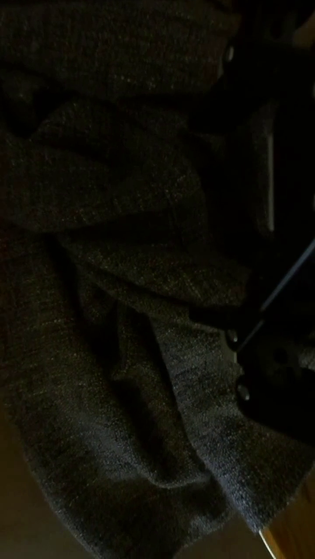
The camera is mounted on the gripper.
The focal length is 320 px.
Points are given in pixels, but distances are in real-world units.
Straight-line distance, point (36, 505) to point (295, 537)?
Straight line: 9.9 inches.
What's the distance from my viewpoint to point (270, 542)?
The camera is 9.5 inches from point (270, 542).
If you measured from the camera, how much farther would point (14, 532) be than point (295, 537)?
Approximately 2.0 inches.
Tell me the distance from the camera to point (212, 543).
Close to 13.9 inches.
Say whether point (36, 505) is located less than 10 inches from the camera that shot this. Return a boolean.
false
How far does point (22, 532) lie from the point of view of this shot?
13.1 inches.
